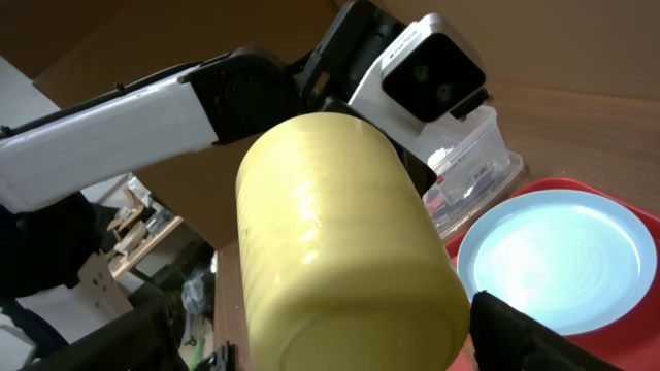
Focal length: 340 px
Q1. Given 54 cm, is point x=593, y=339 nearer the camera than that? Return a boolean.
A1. true

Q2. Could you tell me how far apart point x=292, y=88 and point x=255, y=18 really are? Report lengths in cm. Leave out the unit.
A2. 62

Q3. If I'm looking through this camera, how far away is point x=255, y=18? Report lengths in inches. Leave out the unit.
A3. 30

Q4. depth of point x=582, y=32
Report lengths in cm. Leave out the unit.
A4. 45

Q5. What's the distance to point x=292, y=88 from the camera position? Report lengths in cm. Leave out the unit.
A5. 24

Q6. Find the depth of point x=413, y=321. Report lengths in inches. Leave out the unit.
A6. 3

